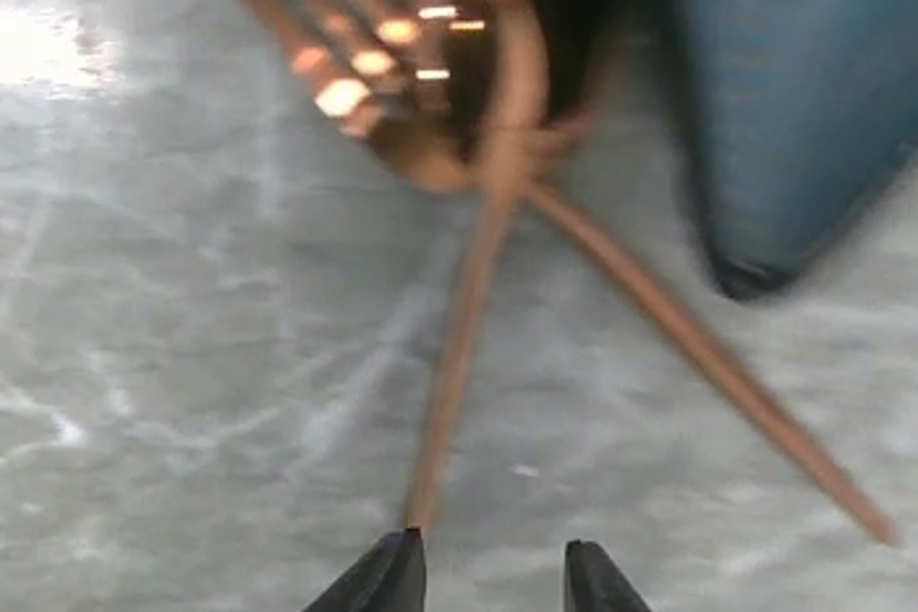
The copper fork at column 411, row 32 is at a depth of 6 inches.
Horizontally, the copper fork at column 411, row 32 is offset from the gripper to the left.
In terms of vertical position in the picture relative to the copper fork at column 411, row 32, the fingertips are further down.
